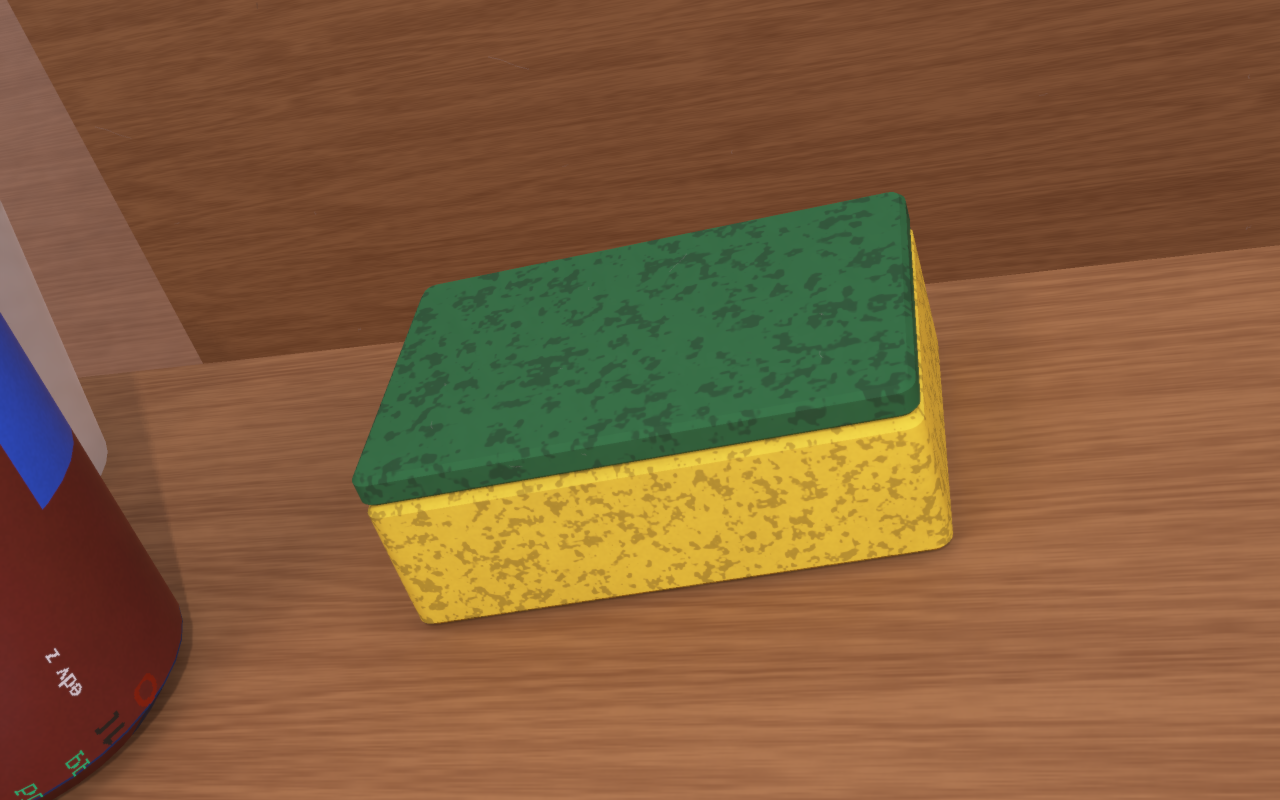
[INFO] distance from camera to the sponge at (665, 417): 10.1 inches
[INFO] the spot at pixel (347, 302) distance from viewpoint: 28.1 inches
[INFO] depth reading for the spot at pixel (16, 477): 10.1 inches
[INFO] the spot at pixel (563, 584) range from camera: 10.9 inches
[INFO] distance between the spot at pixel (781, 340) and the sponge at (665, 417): 0.9 inches
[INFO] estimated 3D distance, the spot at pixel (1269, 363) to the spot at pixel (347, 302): 19.5 inches
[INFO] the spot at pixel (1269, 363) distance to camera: 11.0 inches
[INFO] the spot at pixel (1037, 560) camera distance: 10.1 inches
